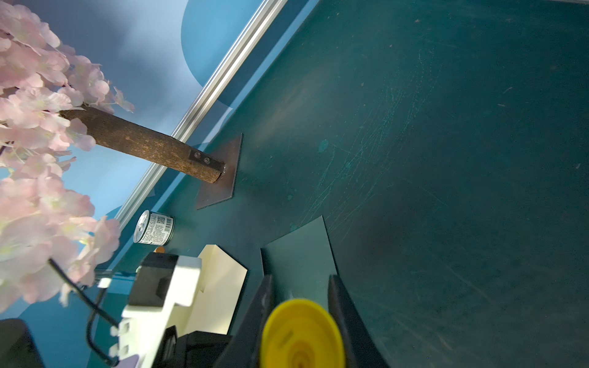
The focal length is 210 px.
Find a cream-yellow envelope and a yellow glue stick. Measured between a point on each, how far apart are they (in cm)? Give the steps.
Cream-yellow envelope: pixel (220, 286), depth ≈ 33.8 cm
Yellow glue stick: pixel (302, 331), depth ≈ 7.1 cm
Gap across the image ≈ 17.7 cm
Depth gap = 33.8 - 7.1 = 26.7 cm
Distance = sqrt(gap across the image^2 + depth gap^2) = sqrt(17.7^2 + 26.7^2) = 32.0 cm
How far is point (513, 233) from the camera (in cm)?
15.4
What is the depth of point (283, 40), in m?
0.497
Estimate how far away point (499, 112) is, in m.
0.186
